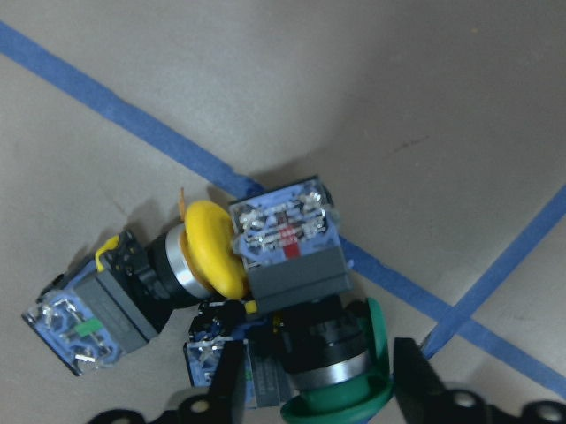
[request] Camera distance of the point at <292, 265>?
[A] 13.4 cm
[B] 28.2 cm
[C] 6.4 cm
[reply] A
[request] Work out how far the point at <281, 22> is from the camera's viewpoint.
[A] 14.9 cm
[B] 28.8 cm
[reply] A
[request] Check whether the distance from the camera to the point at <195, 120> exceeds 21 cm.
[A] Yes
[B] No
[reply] B
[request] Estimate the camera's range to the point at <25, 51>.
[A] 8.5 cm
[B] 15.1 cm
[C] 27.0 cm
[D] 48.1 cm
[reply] B
